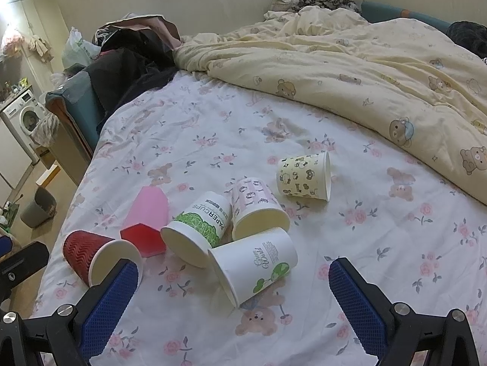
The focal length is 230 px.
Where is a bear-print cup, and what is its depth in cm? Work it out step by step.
Location: (302, 175)
Endpoints: (303, 155), (303, 196)
Size in pixels = 196 - 155 = 41 px
Real size ≈ 5.7 cm
Depth = focal length × real size / size in pixels = 230 × 5.7 / 41 = 32.0 cm
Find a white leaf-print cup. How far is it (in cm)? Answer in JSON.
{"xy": [245, 266], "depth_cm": 21.6}
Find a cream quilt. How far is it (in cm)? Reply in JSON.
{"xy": [396, 77], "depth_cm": 40.9}
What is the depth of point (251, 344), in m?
0.207
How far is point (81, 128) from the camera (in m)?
0.548
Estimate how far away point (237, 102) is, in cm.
57.5
